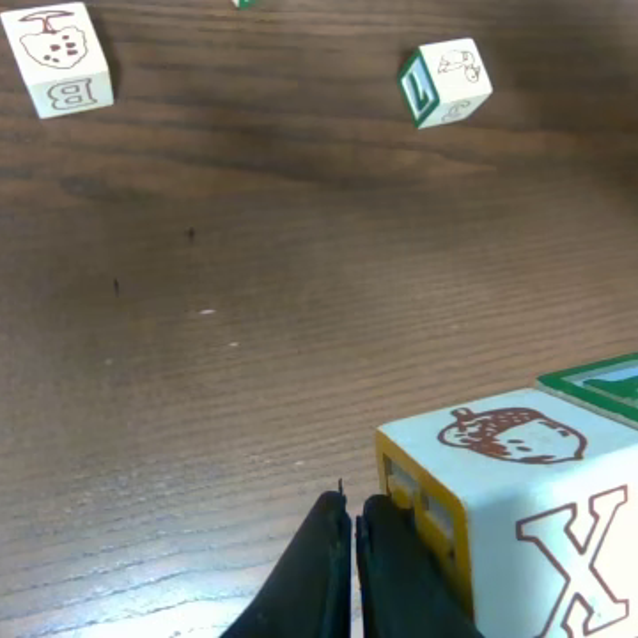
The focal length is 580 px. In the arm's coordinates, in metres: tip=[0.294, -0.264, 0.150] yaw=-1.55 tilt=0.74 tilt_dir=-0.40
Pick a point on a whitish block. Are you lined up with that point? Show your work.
Whitish block: pixel (57, 50)
Spot straight below the gripper: (224, 472)
Offset right in the picture ≈ -0.075 m
Offset up in the picture ≈ 0.156 m
Picture right, in the arm's axes = (cos(yaw), sin(yaw)) = (cos(-1.55), sin(-1.55)) = (0.021, -1.000)
Picture up, in the arm's axes = (-sin(yaw), cos(yaw)) = (1.000, 0.021)
Move = offset right × picture right + offset up × picture up = -0.075 × (0.021, -1.000) + 0.156 × (1.000, 0.021) = (0.154, 0.078) m
New position = tip + move = (0.294, -0.264) + (0.154, 0.078) = (0.448, -0.186) m
Distance to move = √(0.154² + 0.078²) = 0.173 m
Lined up (within 0.02 m)? 0.173 ≥ 0.02, so no
